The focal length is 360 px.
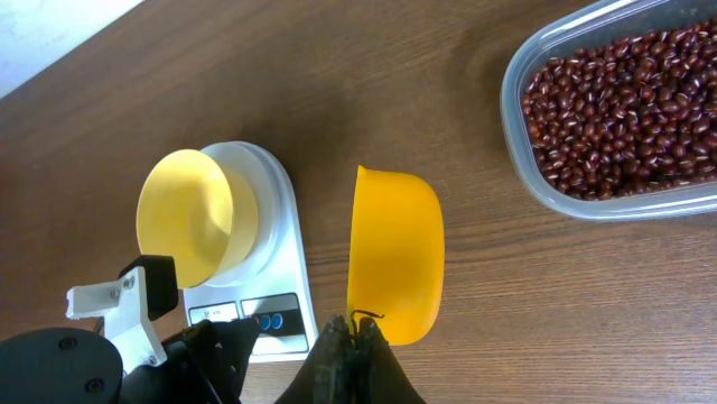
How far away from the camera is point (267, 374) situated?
36.2 cm

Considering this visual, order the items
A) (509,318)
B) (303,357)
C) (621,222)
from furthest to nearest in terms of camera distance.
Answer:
(303,357)
(509,318)
(621,222)

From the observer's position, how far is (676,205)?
0.585 feet

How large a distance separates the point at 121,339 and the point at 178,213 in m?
0.14

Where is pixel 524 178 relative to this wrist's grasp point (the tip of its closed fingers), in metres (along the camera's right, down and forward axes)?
(0.099, -0.048, 0.117)

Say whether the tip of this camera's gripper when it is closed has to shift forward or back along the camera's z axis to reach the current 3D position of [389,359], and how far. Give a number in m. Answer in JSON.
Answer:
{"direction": "back", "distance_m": 0.025}

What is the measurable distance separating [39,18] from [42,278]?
0.38 metres

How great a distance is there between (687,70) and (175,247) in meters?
0.41

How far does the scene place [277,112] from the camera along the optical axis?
0.39m

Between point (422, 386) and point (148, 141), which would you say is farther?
point (148, 141)

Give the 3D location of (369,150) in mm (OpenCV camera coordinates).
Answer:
(13, -47, 336)

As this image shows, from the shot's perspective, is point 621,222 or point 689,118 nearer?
point 689,118

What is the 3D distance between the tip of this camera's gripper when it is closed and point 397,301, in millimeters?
18

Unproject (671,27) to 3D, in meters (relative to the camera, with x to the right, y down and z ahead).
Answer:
(0.186, -0.102, 0.212)

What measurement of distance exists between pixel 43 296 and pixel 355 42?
1.975 feet

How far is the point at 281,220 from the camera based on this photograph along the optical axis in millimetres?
339

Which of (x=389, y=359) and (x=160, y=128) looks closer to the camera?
(x=389, y=359)

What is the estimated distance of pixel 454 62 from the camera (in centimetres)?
30.8

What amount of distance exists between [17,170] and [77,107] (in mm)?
192

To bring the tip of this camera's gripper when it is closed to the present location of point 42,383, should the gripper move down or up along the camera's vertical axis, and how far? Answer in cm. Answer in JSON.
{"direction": "down", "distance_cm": 4.1}

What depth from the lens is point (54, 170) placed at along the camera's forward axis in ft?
1.88

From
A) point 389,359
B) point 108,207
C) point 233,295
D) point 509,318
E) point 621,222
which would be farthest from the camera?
point 108,207

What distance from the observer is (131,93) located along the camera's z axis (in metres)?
0.50

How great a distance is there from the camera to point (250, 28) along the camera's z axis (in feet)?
1.36

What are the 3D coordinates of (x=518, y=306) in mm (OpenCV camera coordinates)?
(122, 79, 271)

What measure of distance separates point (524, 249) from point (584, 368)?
0.09 metres

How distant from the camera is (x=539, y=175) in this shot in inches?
8.15
